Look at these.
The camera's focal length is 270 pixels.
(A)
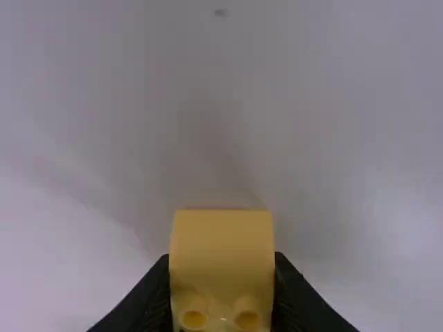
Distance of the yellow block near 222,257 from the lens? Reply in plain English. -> Depth: 7.9 cm.
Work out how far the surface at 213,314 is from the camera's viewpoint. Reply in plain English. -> 8.0 cm or so.
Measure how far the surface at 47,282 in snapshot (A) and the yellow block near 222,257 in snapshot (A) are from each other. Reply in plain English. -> Estimated: 9.6 cm.
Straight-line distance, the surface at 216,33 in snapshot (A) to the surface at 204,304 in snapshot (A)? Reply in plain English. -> approx 7.4 cm
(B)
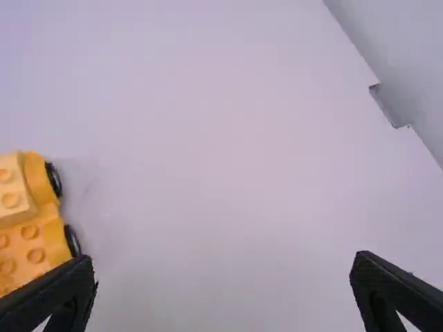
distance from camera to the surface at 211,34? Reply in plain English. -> The surface at 211,34 sits about 30.5 cm away.
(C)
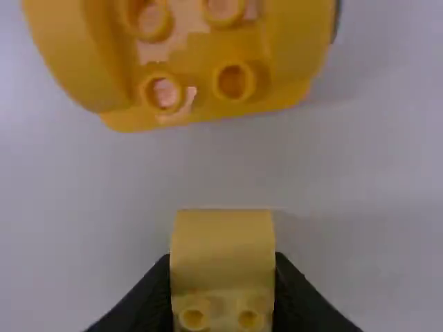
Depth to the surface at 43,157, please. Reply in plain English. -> About 9.1 cm from the camera.
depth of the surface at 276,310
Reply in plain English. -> Approximately 8.2 cm.
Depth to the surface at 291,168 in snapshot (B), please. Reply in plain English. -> Somewhere near 26.8 cm.
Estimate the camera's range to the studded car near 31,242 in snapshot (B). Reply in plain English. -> Estimated at 16.7 cm.
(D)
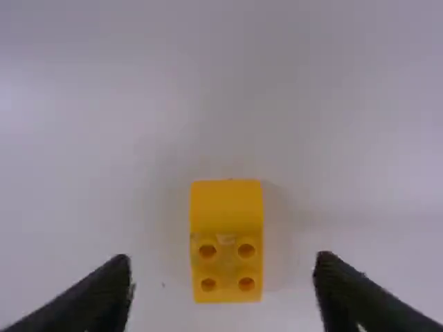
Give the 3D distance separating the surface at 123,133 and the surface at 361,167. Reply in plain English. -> Close to 11.0 cm.
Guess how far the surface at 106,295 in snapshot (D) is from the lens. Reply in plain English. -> The depth is 7.5 cm.
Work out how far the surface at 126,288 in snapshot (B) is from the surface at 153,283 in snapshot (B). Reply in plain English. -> approx 1.9 cm
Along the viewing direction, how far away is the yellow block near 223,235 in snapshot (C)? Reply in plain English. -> I'd say 8.2 cm.
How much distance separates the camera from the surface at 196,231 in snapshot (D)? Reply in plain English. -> About 10.6 cm.
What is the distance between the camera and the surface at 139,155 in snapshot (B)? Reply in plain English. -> The camera is 23.0 cm from the surface at 139,155 in snapshot (B).
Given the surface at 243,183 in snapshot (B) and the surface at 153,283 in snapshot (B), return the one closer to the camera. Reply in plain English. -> The surface at 153,283 in snapshot (B), by the look of it.
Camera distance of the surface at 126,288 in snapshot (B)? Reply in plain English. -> The surface at 126,288 in snapshot (B) sits about 19.1 cm away.
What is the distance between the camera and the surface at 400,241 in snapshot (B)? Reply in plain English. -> I'd say 27.2 cm.
